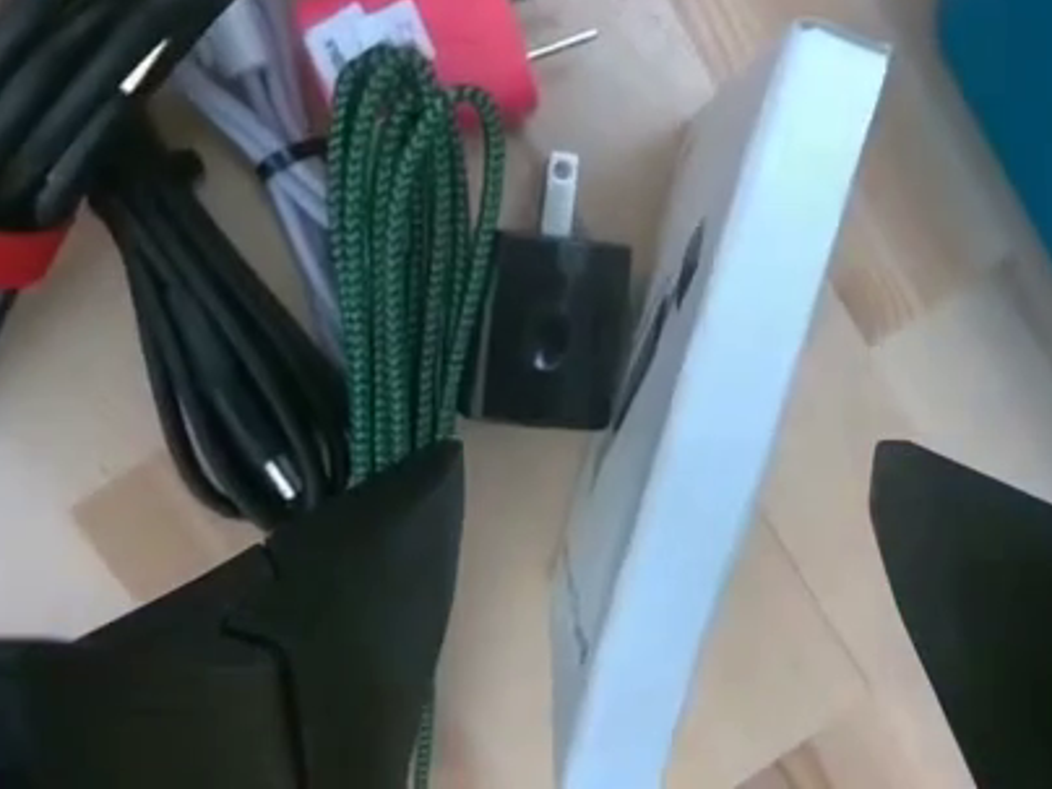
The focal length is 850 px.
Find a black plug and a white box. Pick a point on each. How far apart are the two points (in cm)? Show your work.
Black plug: pixel (540, 384), depth ≈ 16.7 cm
White box: pixel (777, 139), depth ≈ 11.5 cm
Offset in the image plane ≈ 5.1 cm
Depth offset = 16.7 - 11.5 = 5.2 cm
Distance = sqrt(offset in the image plane^2 + depth offset^2) = sqrt(5.1^2 + 5.2^2) = 7.3 cm
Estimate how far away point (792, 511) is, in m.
0.211
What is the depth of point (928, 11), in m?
0.201
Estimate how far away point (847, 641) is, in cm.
21.7
